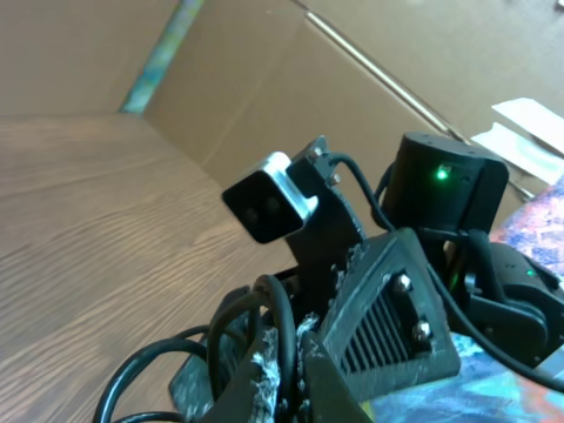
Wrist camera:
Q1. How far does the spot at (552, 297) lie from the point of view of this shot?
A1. From the viewpoint of this photo, the spot at (552, 297) is 23.6 centimetres away.

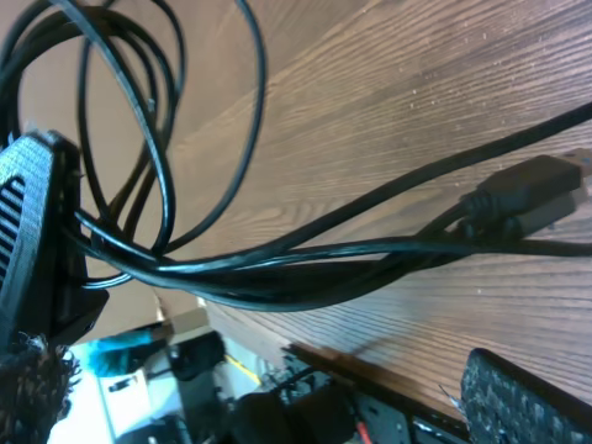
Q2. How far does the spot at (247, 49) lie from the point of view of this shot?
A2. From the viewpoint of this photo, the spot at (247, 49) is 52.2 centimetres away.

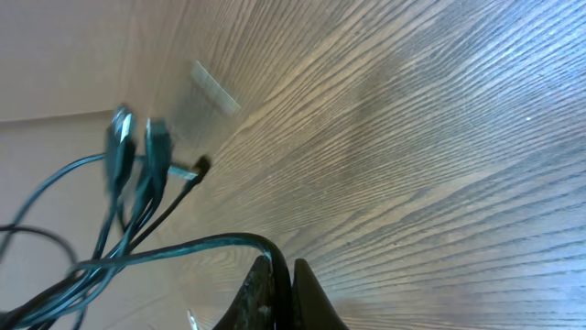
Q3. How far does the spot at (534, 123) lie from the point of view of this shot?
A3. From the viewpoint of this photo, the spot at (534, 123) is 18.1 centimetres away.

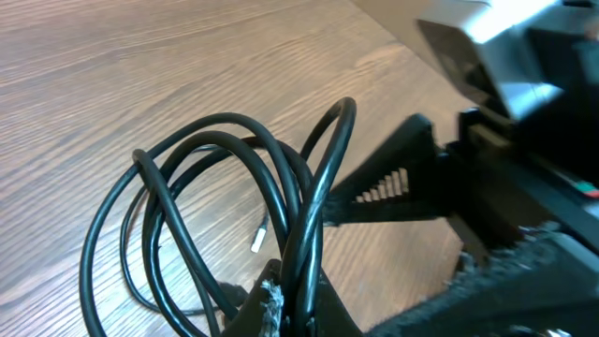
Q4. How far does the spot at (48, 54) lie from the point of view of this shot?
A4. From the viewpoint of this photo, the spot at (48, 54) is 39.4 centimetres away.

